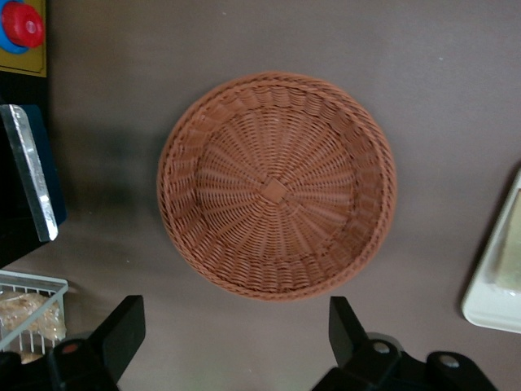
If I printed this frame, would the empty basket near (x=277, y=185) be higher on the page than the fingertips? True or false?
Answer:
True.
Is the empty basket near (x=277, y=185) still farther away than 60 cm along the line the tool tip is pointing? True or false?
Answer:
False.
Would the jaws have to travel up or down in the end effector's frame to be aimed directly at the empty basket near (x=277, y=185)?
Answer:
Up.
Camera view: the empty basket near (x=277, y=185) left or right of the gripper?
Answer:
right
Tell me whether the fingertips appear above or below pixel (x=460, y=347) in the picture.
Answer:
Above.
